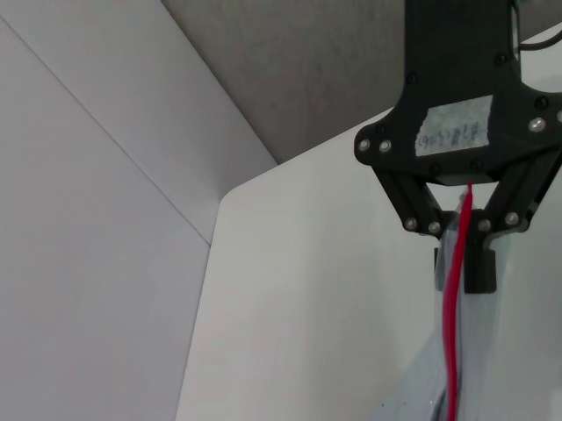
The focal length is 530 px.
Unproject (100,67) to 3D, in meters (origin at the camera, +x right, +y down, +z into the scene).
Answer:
(-0.223, -0.187, 0.689)

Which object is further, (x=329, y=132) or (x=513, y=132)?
(x=329, y=132)

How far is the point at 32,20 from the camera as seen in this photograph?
2.001 ft

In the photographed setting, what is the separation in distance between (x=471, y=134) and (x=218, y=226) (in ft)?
1.961

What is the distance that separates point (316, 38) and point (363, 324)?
0.614 metres

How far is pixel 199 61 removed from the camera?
3.200 ft

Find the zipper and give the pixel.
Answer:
(454, 317)

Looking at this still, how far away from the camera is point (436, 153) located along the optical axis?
0.675 ft

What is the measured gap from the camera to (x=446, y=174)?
0.203m

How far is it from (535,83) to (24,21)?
549 millimetres

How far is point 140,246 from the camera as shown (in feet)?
1.984

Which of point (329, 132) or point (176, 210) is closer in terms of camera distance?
point (176, 210)

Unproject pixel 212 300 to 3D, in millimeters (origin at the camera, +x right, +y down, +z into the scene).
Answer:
(-76, 107, 653)

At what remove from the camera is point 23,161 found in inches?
19.96

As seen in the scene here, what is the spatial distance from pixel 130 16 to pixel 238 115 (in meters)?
0.279

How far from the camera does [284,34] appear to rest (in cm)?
94.6

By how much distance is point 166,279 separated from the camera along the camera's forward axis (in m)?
0.622

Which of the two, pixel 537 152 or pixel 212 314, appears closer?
pixel 537 152
